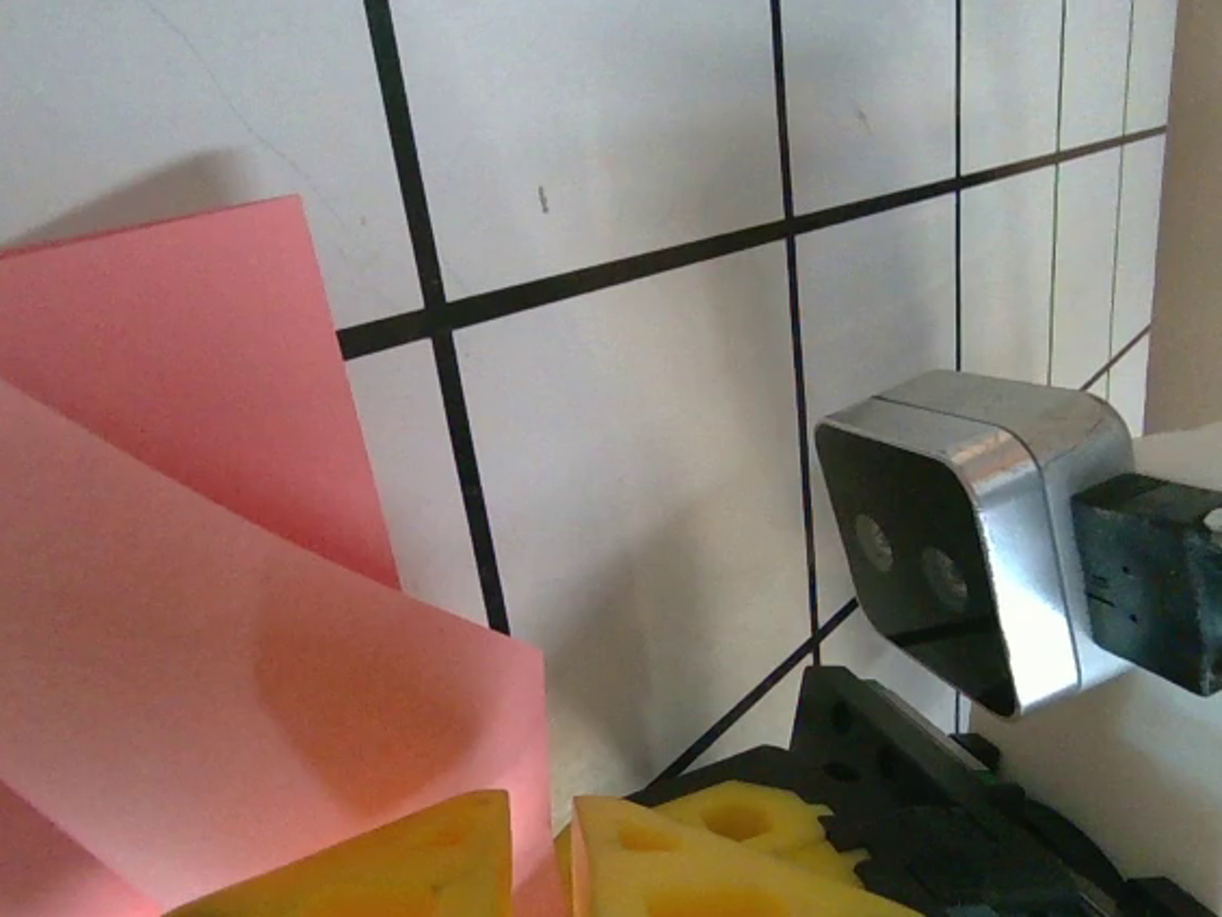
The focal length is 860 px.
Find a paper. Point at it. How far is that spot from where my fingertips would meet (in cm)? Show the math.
Where the fingertips would meet: pixel (538, 835), depth ≈ 9.4 cm
Paper: pixel (206, 697), depth ≈ 9.7 cm
Forward = object depth − fingertip depth = 9.7 − 9.4 = 0.3 cm
Right of the fingertips ≈ -3.8 cm
Down from the fingertips ≈ -1.4 cm
Distance = √(forward² + right² + down²) = √(0.3² + (-3.8)² + (-1.4)²) = 4.1 cm
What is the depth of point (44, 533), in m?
0.086
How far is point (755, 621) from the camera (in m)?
0.194
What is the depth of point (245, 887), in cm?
7.0
